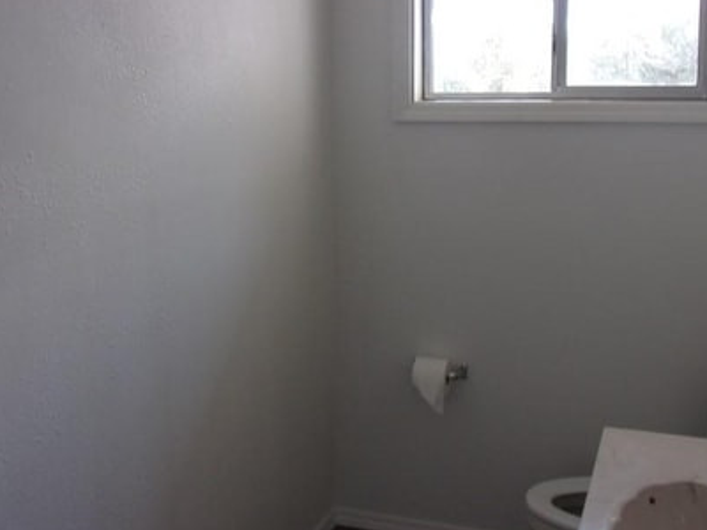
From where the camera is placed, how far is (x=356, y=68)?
8.64 ft

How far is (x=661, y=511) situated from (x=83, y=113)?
4.42 feet

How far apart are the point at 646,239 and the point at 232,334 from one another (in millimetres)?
1295

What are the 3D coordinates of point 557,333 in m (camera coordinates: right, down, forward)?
(0.68, 0.22, 2.55)

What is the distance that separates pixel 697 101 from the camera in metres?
2.30

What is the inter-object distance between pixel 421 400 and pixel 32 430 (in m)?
1.50

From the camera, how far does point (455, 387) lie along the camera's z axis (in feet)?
8.88

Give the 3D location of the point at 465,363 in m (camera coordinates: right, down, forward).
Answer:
(0.39, 0.34, 2.68)

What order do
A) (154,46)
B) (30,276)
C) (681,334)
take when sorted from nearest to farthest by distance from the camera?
(30,276) → (154,46) → (681,334)

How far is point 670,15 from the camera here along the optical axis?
233 centimetres

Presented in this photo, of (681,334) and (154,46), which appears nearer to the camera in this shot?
(154,46)

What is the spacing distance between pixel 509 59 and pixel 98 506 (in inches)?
71.3

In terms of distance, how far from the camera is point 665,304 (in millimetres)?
2402

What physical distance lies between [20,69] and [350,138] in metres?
1.39

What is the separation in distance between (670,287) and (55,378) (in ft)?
5.83

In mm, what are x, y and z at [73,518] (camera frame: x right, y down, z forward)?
(-563, 510, 1665)

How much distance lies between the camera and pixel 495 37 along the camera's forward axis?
2568 mm

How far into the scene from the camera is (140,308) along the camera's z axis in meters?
1.80

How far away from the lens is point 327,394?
9.25 feet

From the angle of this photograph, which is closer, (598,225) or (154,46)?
(154,46)

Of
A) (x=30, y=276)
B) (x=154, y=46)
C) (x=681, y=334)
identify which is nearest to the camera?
(x=30, y=276)

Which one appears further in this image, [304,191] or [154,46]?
[304,191]

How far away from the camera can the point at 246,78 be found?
2150 millimetres
